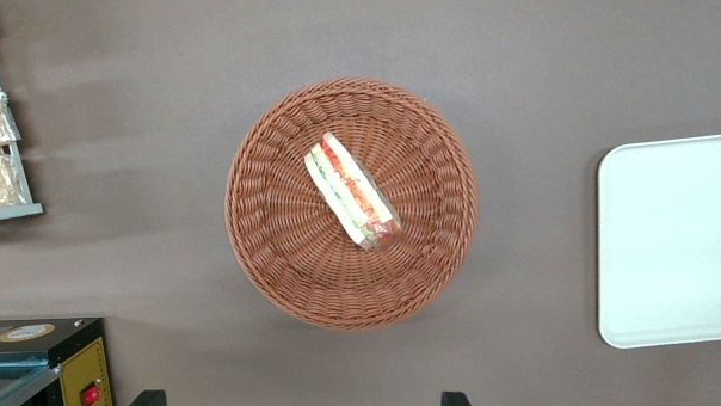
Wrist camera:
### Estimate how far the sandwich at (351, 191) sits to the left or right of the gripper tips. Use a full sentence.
Laterally, the sandwich at (351, 191) lies away from the gripper tips by 0.9 inches right.

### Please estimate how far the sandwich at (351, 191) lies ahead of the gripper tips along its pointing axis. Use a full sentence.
The forward distance from the fingertips along the tool axis to the sandwich at (351, 191) is 13.4 inches.

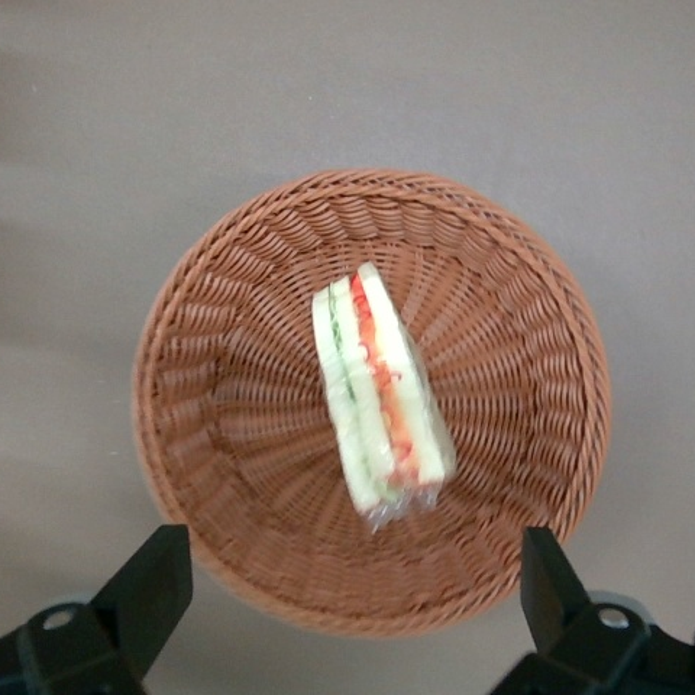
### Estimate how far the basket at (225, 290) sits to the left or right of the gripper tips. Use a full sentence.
Laterally, the basket at (225, 290) lies away from the gripper tips by 3.9 inches left.

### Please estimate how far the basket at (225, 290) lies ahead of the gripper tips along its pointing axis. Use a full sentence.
The forward distance from the fingertips along the tool axis to the basket at (225, 290) is 8.2 inches.

